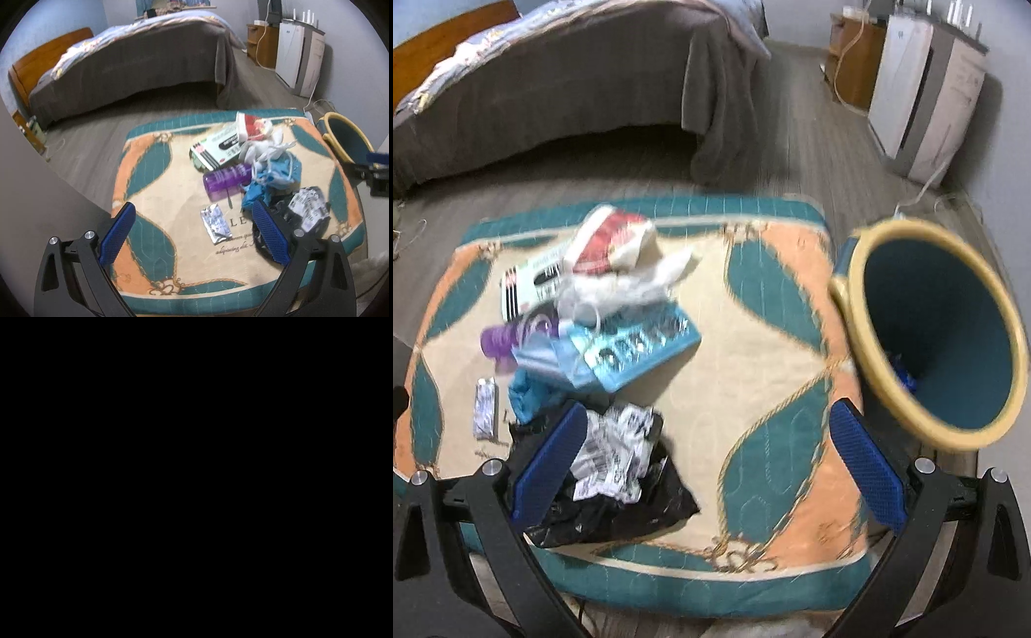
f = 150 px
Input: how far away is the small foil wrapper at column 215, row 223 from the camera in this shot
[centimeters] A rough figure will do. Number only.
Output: 21
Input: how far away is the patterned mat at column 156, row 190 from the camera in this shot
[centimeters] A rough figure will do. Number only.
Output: 26
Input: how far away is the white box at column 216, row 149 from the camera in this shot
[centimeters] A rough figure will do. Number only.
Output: 28
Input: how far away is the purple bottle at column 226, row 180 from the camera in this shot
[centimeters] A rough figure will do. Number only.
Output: 23
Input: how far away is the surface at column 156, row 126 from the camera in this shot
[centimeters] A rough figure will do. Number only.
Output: 35
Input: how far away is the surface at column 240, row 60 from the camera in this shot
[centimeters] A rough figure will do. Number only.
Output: 144
